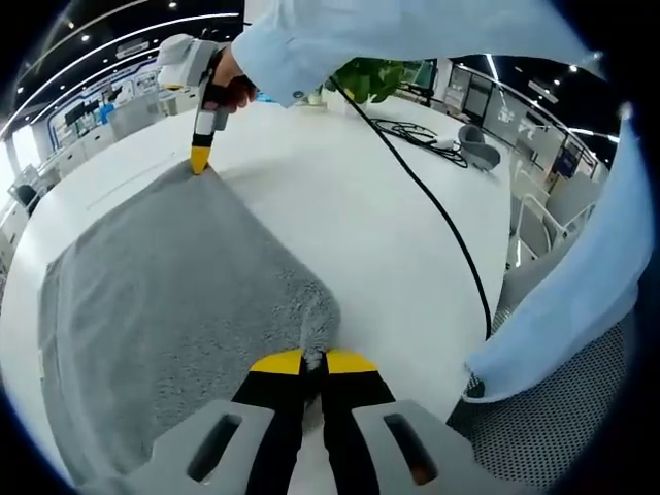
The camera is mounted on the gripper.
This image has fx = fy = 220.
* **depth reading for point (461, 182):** 372 mm
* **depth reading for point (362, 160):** 360 mm
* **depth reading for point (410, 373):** 137 mm
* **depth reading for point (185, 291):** 146 mm
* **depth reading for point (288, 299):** 151 mm
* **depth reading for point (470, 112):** 4099 mm
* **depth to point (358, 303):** 176 mm
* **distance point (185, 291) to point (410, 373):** 185 mm
